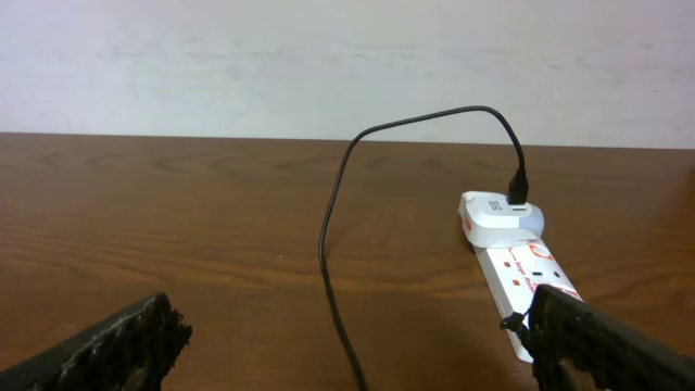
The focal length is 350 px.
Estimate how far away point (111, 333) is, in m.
0.068
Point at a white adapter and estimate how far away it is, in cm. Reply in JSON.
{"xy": [503, 226], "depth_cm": 32.0}
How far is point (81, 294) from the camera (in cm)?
32.6
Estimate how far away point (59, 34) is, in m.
0.572
